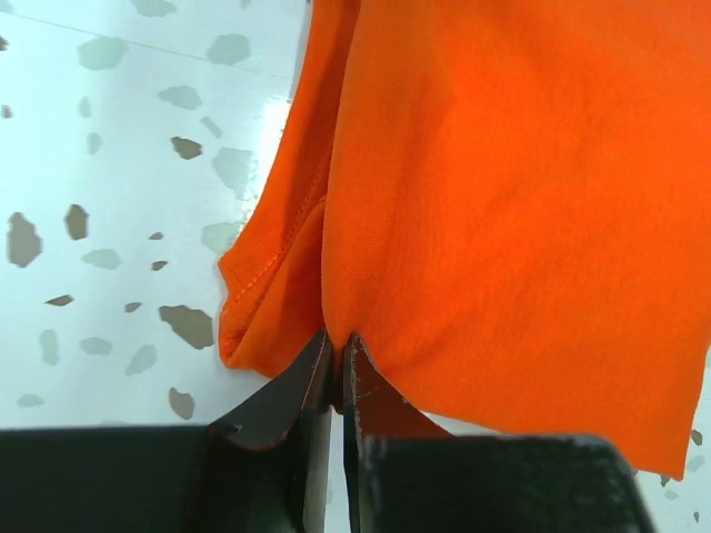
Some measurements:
[request] I want to know how far the surface at (256,303) is from the camera.
a: 177 mm b: 118 mm
[reply] a
[request] Depth reading at the surface at (332,220)?
a: 257 mm b: 157 mm c: 96 mm
[reply] b
[request] Guess how far the surface at (643,382) is from the lens.
a: 202 mm b: 425 mm
[reply] a
[request] Now determine: the surface at (694,320) or the surface at (28,136), which is farther from the camera?
a: the surface at (28,136) b: the surface at (694,320)
[reply] b
